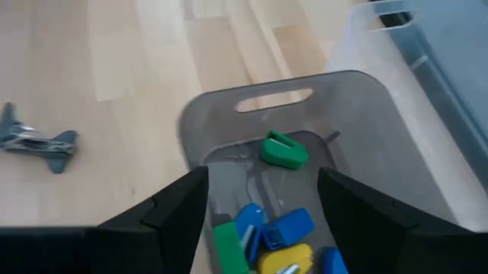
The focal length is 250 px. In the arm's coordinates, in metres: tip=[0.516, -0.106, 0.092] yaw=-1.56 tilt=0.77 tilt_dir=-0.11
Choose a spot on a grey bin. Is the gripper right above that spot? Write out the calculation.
Grey bin: pixel (335, 90)
Going straight down, the gripper lands at: (245, 205)
Gap right in the picture: about 0.061 m
Gap up in the picture: about 0.076 m
Picture right, in the arm's axes = (cos(yaw), sin(yaw)) = (cos(-1.56), sin(-1.56)) = (0.011, -1.000)
Picture up, in the arm's axes = (-sin(yaw), cos(yaw)) = (1.000, 0.011)
Move = gap right * picture right + gap up * picture up = 0.061 * (0.011, -1.000) + 0.076 * (1.000, 0.011) = (0.077, -0.060) m
Target = tip + move = (0.516, -0.106) + (0.077, -0.060) = (0.593, -0.166) m
Length of the move = sqrt(0.077^2 + (-0.060)^2) = 0.098 m
Lined up (within 0.02 m)? 0.098 >= 0.02, so no
